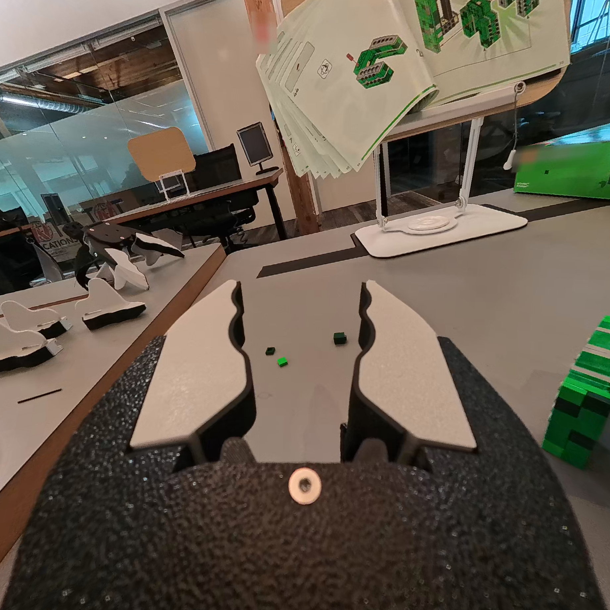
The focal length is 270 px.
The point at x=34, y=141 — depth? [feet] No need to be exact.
11
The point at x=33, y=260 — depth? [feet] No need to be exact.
8
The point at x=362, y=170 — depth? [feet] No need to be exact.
11
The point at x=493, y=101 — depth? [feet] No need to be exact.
1
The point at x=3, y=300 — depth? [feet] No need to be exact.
2
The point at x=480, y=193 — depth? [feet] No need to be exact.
9
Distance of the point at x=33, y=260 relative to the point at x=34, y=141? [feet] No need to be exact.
7
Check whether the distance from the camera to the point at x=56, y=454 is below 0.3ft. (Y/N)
N
